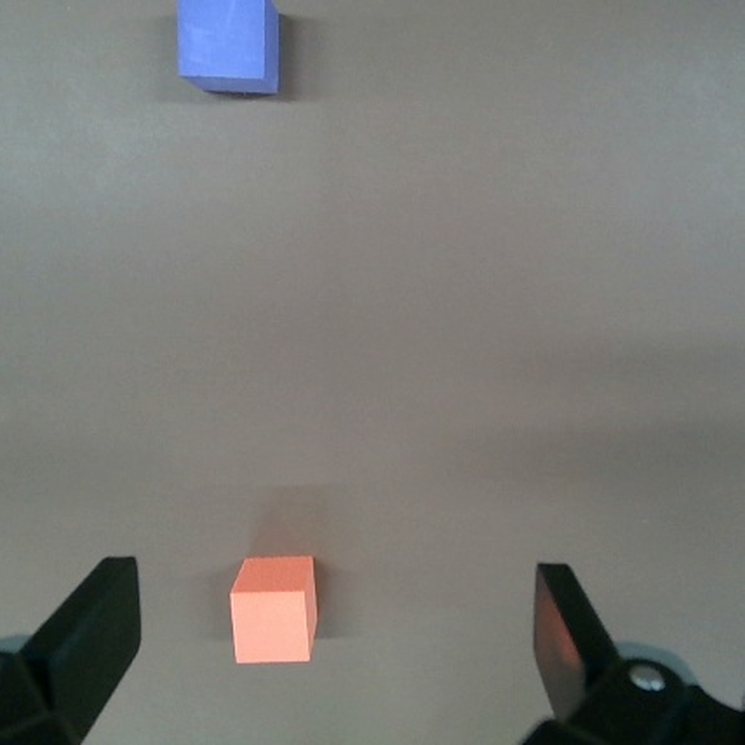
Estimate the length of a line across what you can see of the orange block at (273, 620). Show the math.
Real size: about 8.2 cm
Endpoints: (272, 557), (275, 661)
Size in pixels = sqrt((275 - 272)^2 + (661 - 557)^2) = 104 px
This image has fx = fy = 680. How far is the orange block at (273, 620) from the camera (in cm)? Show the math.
Distance from the camera = focal length * real size / size in pixels = 680 * 8.2 / 104 = 53.6 cm
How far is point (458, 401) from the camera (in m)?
0.567
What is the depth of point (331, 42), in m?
0.513
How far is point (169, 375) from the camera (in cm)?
56.2
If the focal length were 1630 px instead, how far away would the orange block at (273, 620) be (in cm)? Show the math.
Distance from the camera = focal length * real size / size in pixels = 1630 * 8.2 / 104 = 128.5 cm
